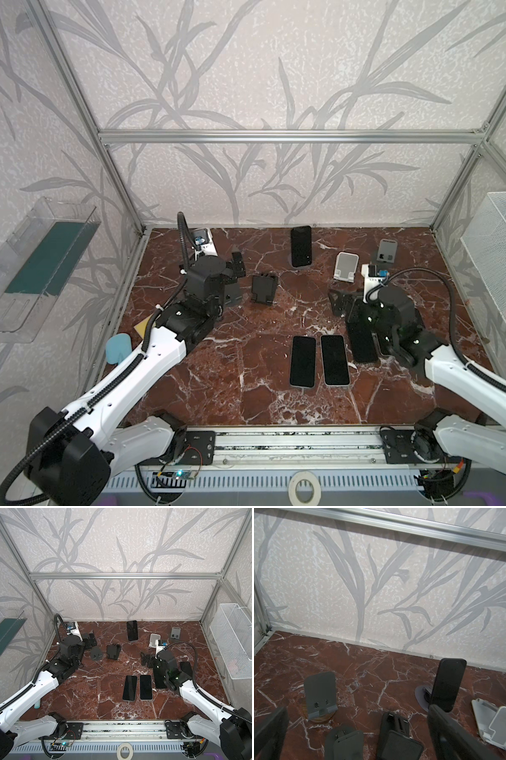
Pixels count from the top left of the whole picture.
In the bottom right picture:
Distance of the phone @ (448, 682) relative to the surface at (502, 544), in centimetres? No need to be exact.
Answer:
34
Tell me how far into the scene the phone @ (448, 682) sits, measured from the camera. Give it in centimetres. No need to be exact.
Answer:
39
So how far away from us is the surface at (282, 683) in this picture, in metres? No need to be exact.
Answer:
0.37
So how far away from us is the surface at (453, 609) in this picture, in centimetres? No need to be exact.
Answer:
53
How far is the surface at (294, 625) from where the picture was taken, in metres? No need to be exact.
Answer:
0.54
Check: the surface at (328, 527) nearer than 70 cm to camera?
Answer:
Yep
